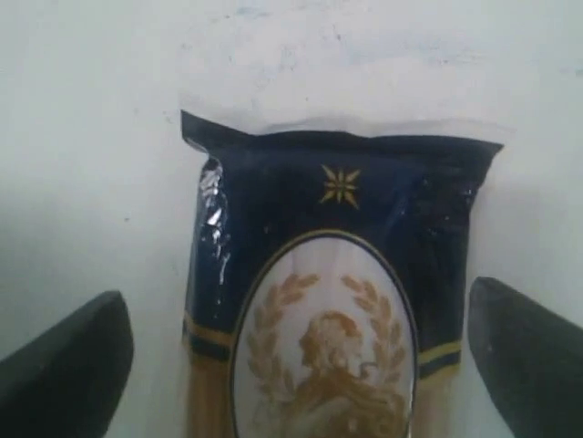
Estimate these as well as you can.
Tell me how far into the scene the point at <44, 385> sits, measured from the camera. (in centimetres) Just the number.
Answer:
8.3
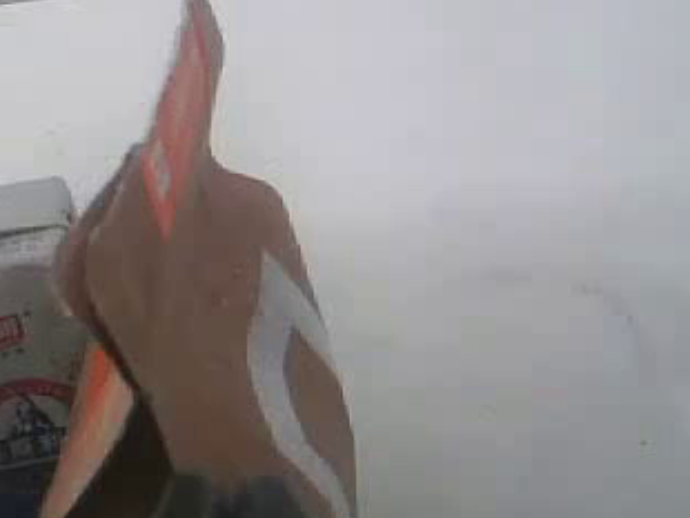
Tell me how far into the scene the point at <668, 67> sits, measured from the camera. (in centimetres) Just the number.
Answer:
56.9
